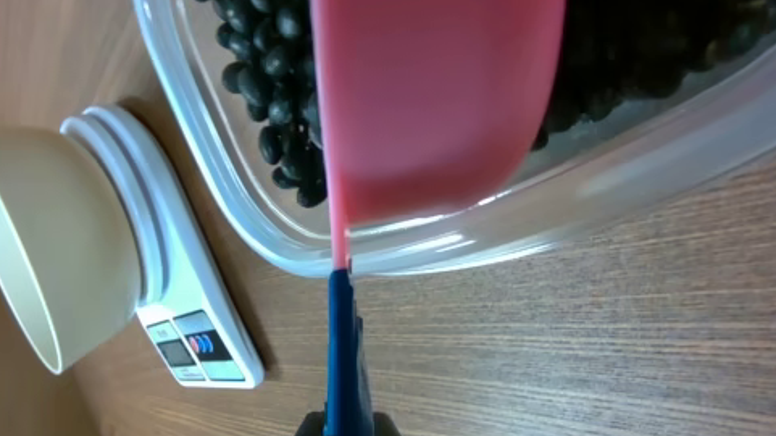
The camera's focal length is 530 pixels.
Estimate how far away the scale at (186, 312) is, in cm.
36.3
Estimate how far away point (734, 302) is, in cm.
13.2
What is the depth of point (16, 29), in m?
0.489
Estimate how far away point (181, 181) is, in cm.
34.1
